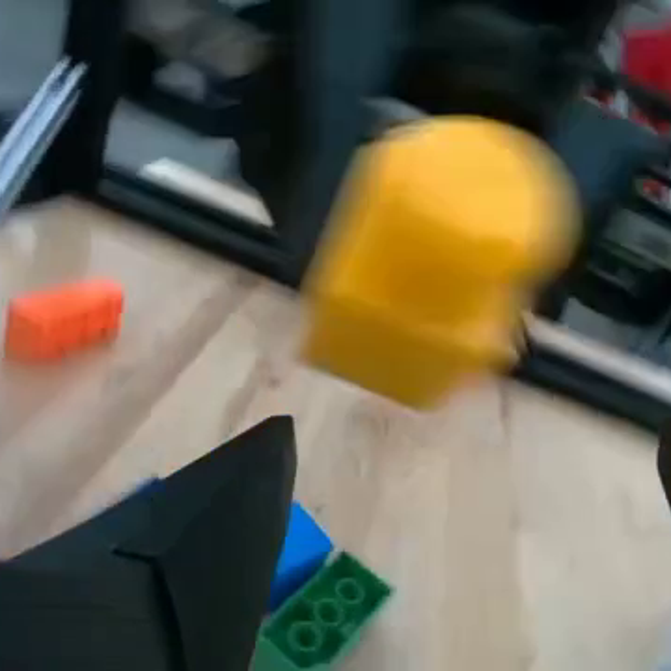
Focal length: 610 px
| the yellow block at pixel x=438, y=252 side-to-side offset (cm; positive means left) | +0.8 |
